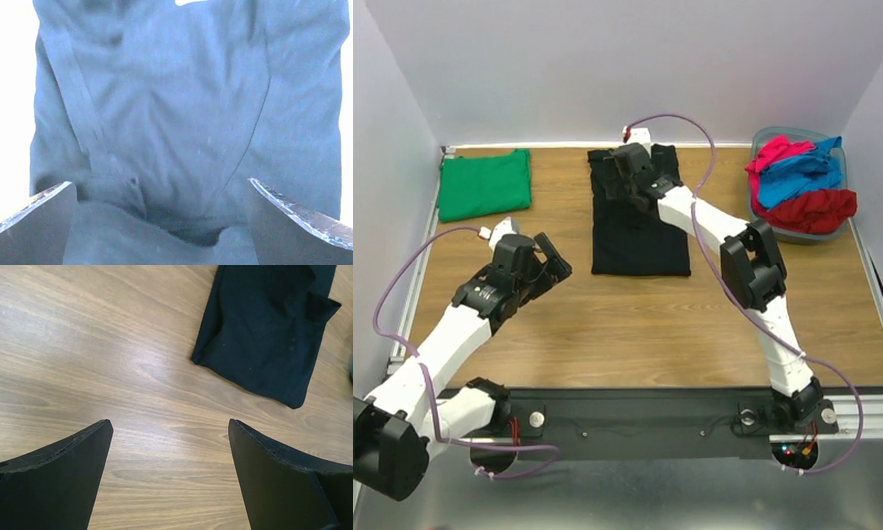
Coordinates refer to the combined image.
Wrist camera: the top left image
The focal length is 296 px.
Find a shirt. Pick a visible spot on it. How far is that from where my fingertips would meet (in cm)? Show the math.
Where the fingertips would meet: pixel (158, 188), depth: about 14.9 cm
Shirt: pixel (183, 95), depth: about 23.2 cm
Forward = object depth - fingertip depth = 23.2 - 14.9 = 8.3 cm
Right of the fingertips: about 1.7 cm
Down from the fingertips: about -6.2 cm
Straight-line distance = sqrt(forward^2 + right^2 + down^2) = sqrt(8.3^2 + 1.7^2 + (-6.2)^2) = 10.5 cm
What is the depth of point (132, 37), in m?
0.236
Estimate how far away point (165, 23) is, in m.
0.238
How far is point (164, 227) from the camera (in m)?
0.231
